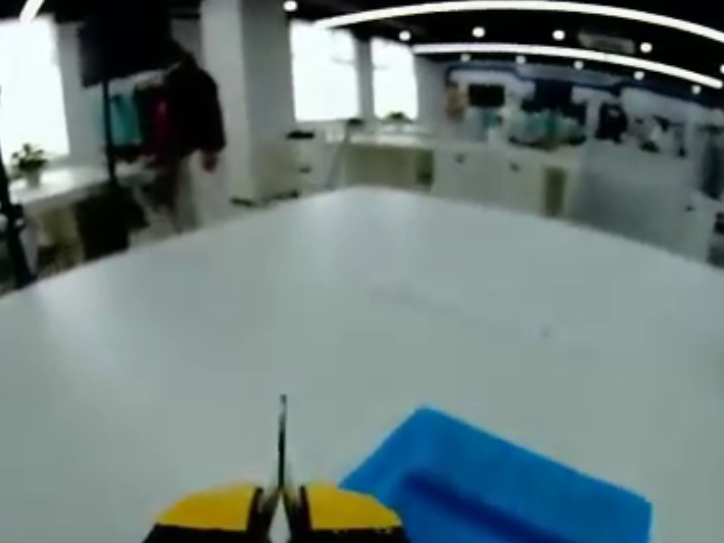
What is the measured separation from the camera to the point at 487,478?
0.747 ft

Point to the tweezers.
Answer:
(282, 449)

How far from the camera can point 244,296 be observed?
0.515m

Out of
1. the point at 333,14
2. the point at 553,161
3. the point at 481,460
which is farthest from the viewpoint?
the point at 333,14

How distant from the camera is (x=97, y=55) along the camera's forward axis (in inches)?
55.52

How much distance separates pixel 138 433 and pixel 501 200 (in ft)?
8.310

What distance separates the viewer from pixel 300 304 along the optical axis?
0.497m

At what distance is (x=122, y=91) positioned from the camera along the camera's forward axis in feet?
4.664

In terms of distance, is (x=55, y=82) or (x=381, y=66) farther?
(x=381, y=66)

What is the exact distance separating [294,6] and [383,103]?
1.911m

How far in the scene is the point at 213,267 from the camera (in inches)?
23.75

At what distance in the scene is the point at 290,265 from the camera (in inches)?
24.12

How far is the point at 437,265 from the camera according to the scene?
24.60 inches

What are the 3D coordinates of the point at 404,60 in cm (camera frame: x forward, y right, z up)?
(563.5, 77.0, 315.2)

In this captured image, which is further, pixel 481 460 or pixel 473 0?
pixel 473 0

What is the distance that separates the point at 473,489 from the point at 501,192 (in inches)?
97.33

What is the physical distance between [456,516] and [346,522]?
0.185m

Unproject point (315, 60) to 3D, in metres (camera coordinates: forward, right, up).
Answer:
(4.784, -0.485, 2.712)
